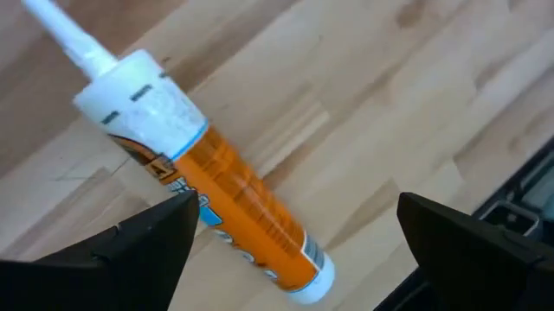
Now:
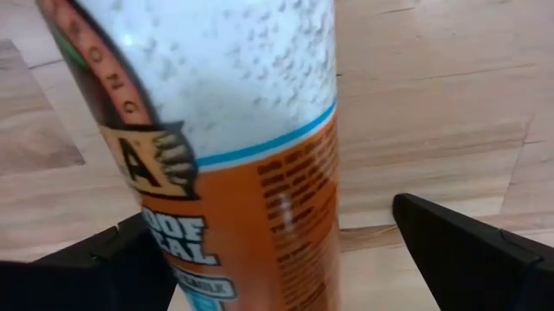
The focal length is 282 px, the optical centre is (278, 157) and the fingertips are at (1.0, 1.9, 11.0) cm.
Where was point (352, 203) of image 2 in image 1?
[259, 160]
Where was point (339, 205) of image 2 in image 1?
[248, 161]
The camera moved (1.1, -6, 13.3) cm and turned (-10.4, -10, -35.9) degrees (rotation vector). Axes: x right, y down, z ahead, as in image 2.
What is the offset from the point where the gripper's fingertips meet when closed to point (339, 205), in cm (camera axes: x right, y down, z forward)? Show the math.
Match in image 1: (248, 161)
Lens distortion: small
Without the rotation = (248, 161) rotated by (10.4, 10, 35.9) degrees = (313, 109)
Parallax in y = 109 - 205 = -96 px
Pixels from centre = 109 - 157 = -48 px
Depth = (focal length · move down - pixels from centre · move ahead) / parallax = (282 · (-6) - (-48) · 13.3) / (-96) = (-1692 - (-638.4)) / (-96) = -1053.6 / (-96) = 11.0 cm
Right of the camera = (x - centre x) · depth / focal length = (339 - 278) · 11.0 / 282 = 2.4 cm
Down from the camera = (y - centre y) · depth / focal length = (205 - 157) · 11.0 / 282 = 1.9 cm
Offset = (right, down, depth) - fingertips = (2.4, 1.9, 11.0) - (1.0, 1.9, 11.0) = (1.4, 0.0, 0.0) cm
Would closing now pinch that exact spot? yes
